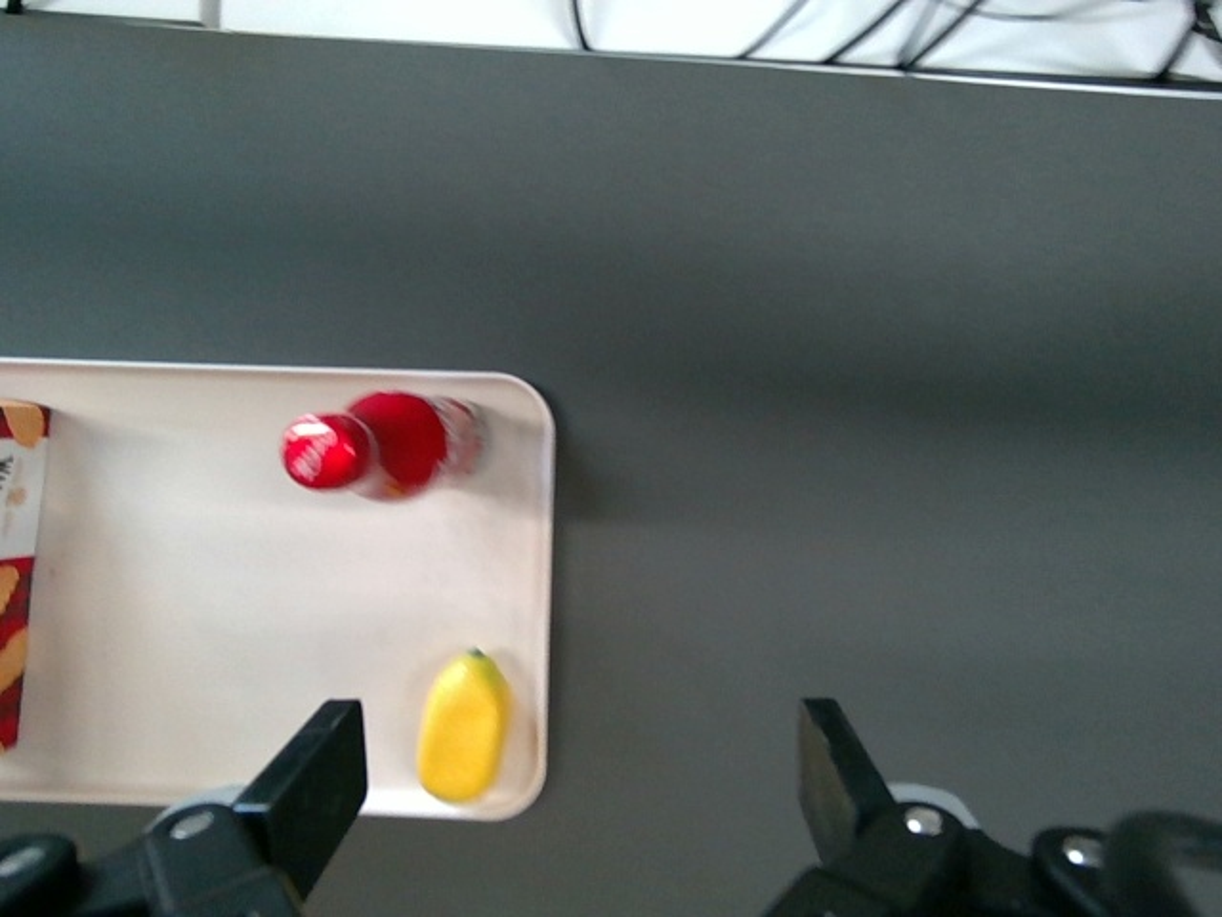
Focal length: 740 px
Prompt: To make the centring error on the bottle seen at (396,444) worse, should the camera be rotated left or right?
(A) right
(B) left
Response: A

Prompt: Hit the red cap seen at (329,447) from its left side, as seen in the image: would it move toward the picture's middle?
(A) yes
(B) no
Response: A

